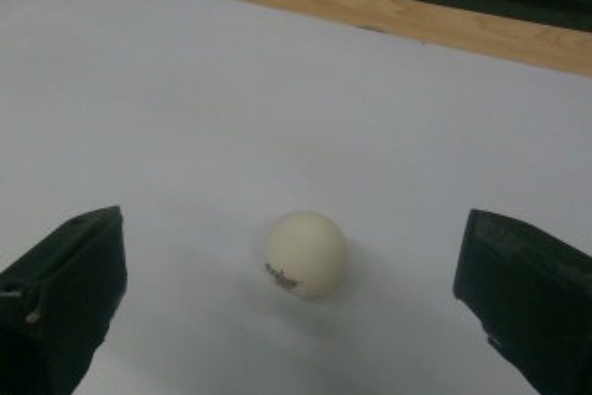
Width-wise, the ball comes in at 4 centimetres.
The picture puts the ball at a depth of 17 centimetres.
